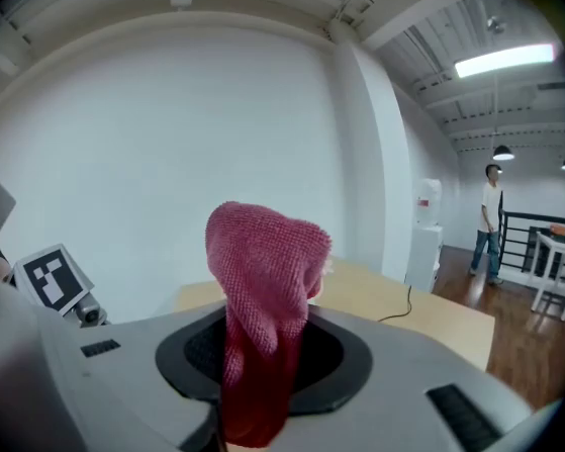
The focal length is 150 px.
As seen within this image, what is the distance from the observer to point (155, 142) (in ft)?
1.916

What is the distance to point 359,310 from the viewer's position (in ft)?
1.674

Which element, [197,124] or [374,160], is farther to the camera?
[374,160]

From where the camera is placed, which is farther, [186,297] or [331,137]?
[331,137]

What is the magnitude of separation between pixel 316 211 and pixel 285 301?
1.039 meters

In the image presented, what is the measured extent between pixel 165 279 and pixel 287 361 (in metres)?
0.919

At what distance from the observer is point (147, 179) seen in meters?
0.592

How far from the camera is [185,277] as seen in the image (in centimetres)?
72.8

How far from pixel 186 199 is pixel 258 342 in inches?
32.48

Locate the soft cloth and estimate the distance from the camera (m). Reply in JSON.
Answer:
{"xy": [263, 273], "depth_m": 0.063}

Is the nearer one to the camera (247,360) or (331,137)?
(247,360)

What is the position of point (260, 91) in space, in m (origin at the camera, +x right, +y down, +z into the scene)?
(-0.124, -0.877, 0.793)

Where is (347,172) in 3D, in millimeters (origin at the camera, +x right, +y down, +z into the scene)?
(527, -429, 1162)

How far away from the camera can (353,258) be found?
1298 mm

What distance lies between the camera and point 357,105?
992 millimetres

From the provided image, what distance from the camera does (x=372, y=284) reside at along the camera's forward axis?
667 millimetres

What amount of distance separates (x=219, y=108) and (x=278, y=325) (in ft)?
3.391

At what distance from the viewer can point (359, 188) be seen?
3.838 ft
